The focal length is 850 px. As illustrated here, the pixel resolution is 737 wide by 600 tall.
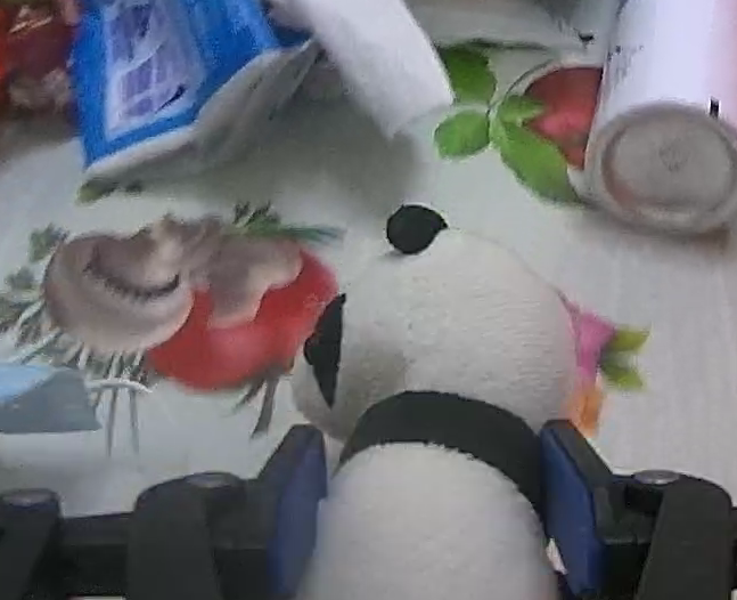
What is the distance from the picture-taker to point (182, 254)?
0.948 feet

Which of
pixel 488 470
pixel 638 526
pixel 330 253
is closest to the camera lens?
pixel 638 526

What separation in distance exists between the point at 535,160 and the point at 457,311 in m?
0.192

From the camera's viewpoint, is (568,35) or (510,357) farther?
(568,35)

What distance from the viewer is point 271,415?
0.248m

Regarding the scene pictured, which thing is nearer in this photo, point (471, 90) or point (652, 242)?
point (652, 242)

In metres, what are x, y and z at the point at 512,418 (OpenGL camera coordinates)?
(0.023, -0.019, -0.135)

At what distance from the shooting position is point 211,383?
0.837ft

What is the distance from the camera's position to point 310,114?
0.336 m

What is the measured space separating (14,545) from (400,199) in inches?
9.23

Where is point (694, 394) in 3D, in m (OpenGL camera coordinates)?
(0.101, -0.030, -0.250)

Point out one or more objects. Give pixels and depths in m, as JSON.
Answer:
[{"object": "blue pack", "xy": [152, 3], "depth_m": 0.299}, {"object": "bed sheet", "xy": [140, 220], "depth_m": 0.300}, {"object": "small panda", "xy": [431, 437], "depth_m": 0.128}, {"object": "white can", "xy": [681, 72], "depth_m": 0.265}]

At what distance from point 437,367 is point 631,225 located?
7.22 inches

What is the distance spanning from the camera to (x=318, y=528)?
122mm

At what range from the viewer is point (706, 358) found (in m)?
0.259

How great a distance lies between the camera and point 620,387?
0.252 m

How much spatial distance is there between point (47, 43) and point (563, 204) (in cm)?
21.5

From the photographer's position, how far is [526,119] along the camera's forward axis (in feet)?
1.099
